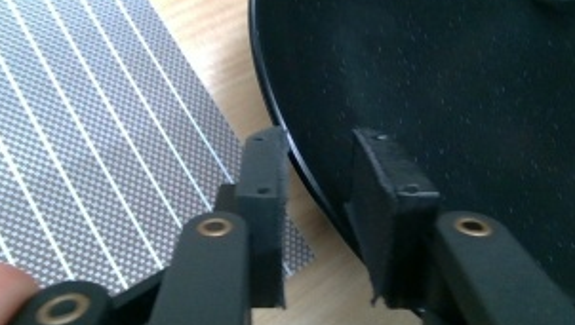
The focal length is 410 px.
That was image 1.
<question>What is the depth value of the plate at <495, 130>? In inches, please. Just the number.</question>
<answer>7.3</answer>
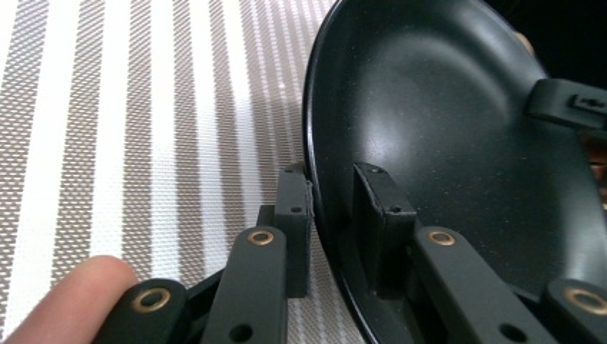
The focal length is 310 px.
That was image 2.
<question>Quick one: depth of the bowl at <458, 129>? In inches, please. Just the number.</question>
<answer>7.3</answer>
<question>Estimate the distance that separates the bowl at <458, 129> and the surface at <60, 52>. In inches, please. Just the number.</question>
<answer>8.4</answer>
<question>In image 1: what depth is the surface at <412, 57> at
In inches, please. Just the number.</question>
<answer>7.2</answer>
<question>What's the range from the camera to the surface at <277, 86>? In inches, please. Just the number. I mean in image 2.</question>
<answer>8.2</answer>
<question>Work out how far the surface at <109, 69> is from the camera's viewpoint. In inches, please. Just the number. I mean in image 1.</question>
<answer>6.4</answer>
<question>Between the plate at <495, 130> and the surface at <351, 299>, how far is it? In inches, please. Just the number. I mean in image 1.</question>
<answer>3.9</answer>
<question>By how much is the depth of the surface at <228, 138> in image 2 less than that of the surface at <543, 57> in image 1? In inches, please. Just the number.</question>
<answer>1.1</answer>
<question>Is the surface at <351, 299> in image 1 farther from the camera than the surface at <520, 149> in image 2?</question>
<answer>no</answer>
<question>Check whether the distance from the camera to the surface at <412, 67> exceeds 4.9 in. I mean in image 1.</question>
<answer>yes</answer>
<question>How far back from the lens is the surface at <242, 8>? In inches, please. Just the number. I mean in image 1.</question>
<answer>7.6</answer>
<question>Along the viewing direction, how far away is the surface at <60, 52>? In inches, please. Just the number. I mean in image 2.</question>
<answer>5.7</answer>
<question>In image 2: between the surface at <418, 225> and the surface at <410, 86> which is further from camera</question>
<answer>surface at <410, 86></answer>
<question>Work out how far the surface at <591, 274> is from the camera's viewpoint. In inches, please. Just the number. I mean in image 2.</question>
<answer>6.9</answer>
